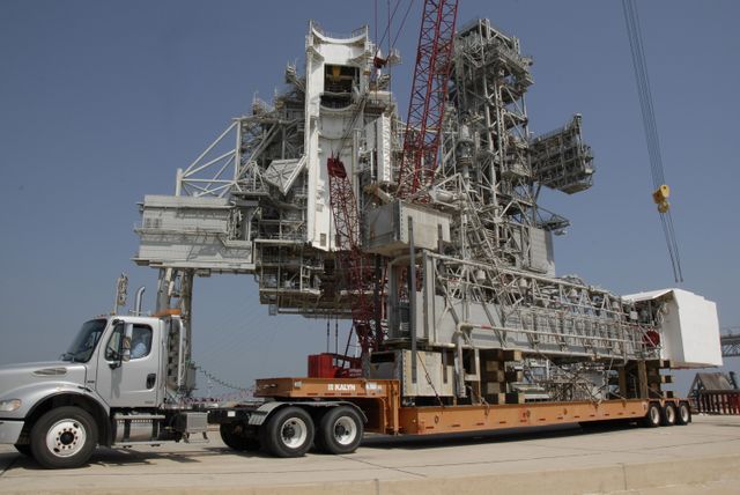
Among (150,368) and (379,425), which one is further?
(379,425)

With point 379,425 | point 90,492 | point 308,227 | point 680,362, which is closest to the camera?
point 90,492

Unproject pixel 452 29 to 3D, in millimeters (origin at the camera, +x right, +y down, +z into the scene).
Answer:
(4955, -13063, 36156)

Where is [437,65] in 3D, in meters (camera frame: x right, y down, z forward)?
(4.24, -11.41, 37.81)

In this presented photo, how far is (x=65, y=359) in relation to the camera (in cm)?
1363

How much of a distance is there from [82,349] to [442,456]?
9093 millimetres

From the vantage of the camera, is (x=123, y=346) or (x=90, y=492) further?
(x=123, y=346)

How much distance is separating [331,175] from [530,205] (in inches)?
794

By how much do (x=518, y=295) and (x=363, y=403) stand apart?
360 inches

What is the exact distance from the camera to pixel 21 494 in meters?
8.05

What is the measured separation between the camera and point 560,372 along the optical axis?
91.8ft

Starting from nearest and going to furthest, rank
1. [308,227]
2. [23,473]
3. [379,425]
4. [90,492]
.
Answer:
[90,492], [23,473], [379,425], [308,227]

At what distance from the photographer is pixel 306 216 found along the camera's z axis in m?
46.3

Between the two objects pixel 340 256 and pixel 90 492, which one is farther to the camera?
pixel 340 256

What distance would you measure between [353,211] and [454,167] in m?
11.5

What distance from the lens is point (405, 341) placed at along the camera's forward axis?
19.6m

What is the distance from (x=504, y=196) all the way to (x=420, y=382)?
3794 cm

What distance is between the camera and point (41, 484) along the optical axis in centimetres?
977

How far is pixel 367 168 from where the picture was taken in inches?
1848

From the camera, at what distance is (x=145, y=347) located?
1395cm

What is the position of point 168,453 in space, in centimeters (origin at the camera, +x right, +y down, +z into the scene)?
(-526, 538, 1573)

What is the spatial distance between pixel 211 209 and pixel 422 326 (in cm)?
2875

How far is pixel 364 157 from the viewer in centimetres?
4750
